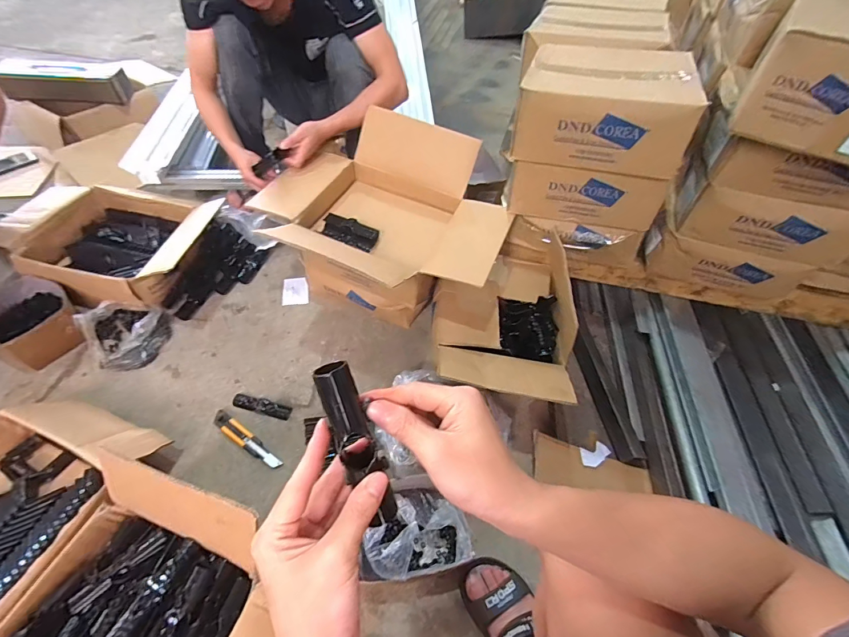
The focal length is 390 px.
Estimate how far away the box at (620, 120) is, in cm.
77.9
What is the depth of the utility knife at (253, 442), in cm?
82.1
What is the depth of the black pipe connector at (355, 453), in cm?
30.6
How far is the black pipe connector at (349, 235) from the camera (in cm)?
91.4
